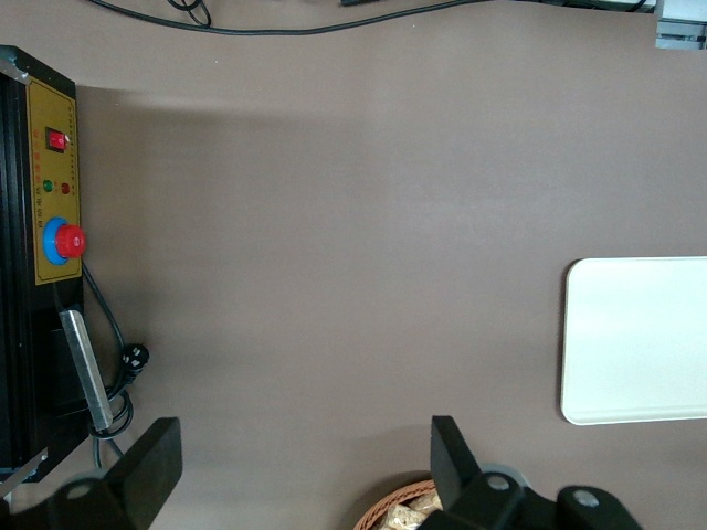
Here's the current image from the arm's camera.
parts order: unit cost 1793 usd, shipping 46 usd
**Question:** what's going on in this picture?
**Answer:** it's a view of a plain greyish-brown surface with a black control box with a yellow panel on the left, a white rounded rectangle on the right, and dark gripper parts along the bottom edge.

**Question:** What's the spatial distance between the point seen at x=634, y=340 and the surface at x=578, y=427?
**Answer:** 0.161 meters.

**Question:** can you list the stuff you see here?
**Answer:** there's a black box with a yellow panel and a red button, black cables and a plug, a flat white rectangular item, part of a woven basket with wrapped items in it, and some black gripper parts.

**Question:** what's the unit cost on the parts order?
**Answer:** 1793 usd

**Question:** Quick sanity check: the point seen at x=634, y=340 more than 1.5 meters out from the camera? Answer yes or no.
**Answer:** No.

